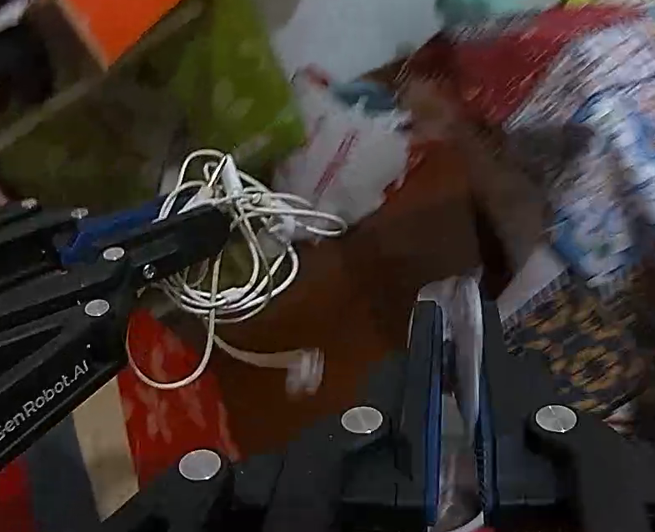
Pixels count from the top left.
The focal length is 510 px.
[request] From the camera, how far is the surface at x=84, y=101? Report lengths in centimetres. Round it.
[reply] About 55 cm.
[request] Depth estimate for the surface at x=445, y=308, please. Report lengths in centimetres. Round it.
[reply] About 12 cm.
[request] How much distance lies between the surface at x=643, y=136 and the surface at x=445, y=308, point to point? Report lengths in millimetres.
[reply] About 321 mm.
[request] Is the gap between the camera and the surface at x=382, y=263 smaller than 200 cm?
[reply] Yes.
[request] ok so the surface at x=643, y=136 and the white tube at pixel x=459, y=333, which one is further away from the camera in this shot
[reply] The surface at x=643, y=136.
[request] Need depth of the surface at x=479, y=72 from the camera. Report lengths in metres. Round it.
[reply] About 0.48 m.
